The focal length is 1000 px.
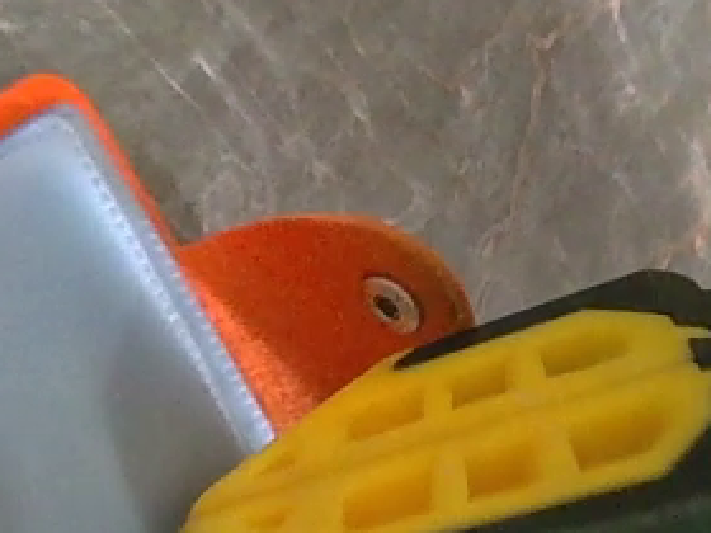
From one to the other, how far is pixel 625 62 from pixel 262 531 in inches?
7.76

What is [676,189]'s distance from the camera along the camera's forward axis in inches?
11.07

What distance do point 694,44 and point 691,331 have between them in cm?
21.2

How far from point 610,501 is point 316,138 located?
0.310 feet

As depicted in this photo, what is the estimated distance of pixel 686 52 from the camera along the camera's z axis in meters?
0.306

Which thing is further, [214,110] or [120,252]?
[214,110]

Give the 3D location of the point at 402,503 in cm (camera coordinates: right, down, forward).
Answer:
(0.5, 2.7, 11.2)

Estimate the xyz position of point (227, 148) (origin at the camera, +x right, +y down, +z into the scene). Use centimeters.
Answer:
(-2.0, -1.8, 15.5)

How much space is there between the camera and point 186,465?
0.432 ft

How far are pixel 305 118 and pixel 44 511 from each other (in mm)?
83

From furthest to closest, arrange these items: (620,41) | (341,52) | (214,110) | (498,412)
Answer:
(620,41), (341,52), (214,110), (498,412)

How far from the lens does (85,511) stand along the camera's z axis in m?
0.119

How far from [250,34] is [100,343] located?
0.063 metres

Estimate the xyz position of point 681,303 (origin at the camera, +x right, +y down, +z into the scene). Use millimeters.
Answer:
(39, 5, 127)

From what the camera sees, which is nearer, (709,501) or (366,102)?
(709,501)

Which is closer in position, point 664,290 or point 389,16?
point 664,290

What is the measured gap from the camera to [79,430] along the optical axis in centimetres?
12.1

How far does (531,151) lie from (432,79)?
35 millimetres

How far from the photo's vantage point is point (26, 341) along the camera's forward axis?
0.119 metres

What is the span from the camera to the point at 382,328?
14.7 centimetres

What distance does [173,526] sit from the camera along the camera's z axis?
127 mm

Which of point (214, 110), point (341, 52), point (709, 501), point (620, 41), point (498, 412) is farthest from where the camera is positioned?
point (620, 41)

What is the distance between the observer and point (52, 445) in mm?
118
